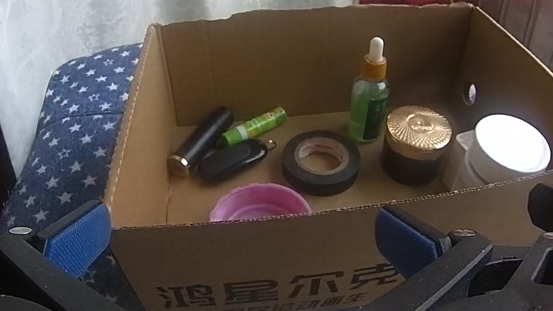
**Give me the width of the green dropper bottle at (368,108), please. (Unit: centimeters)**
around 3.2 centimeters

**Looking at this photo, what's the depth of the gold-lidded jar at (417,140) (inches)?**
around 11.9 inches

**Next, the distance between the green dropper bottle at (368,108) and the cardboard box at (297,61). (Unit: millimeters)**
around 76 millimeters

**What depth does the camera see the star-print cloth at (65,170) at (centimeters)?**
around 36.0 centimeters

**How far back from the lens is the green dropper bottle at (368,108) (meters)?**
around 0.344 meters

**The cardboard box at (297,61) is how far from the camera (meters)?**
around 0.369 meters

